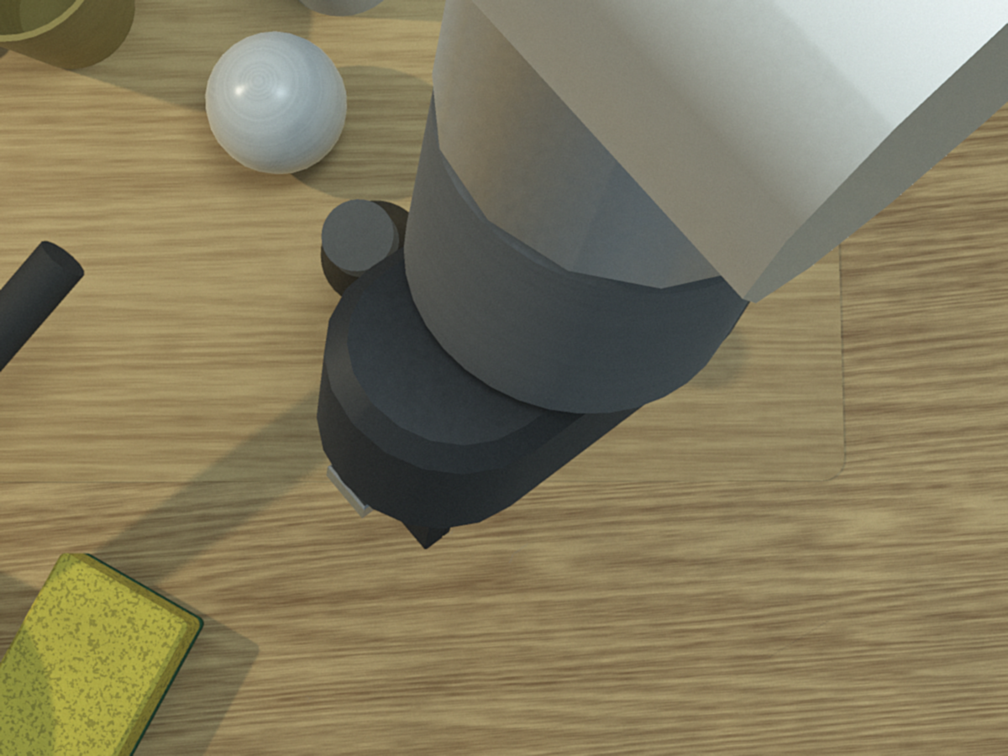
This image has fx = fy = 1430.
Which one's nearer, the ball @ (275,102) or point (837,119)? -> point (837,119)
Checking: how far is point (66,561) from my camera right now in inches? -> 26.5
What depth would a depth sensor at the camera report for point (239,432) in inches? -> 27.6
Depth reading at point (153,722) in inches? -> 27.1
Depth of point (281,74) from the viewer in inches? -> 25.7
